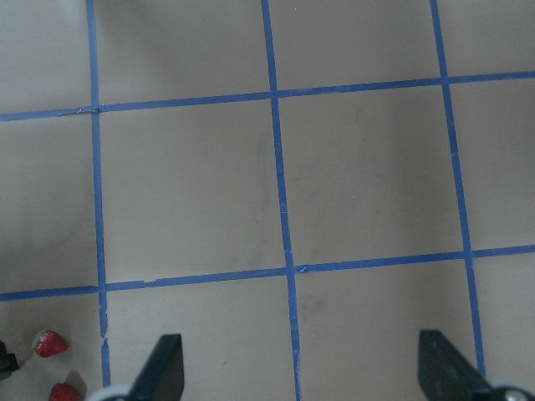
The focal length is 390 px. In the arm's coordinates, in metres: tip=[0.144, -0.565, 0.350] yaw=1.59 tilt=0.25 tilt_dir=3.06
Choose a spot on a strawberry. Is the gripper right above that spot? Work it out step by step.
Strawberry: at (48, 344)
Where the gripper would land: (275, 285)
Gap right in the image ≈ -0.279 m
Gap up in the image ≈ -0.064 m
Image right, in the arm's axes = (cos(yaw), sin(yaw)) = (cos(1.59), sin(1.59)) = (-0.019, 1.000)
Image up, in the arm's axes = (-sin(yaw), cos(yaw)) = (-1.000, -0.019)
Move = gap right × image right + gap up × image up = -0.279 × (-0.019, 1.000) + (-0.064) × (-1.000, -0.019) = (0.069, -0.278) m
Goal = tip + move = (0.144, -0.565) + (0.069, -0.278) = (0.213, -0.843) m
Length of the move = √(0.069² + (-0.278)²) = 0.286 m
Lined up (within 0.02 m)? 0.286 ≥ 0.02, so no
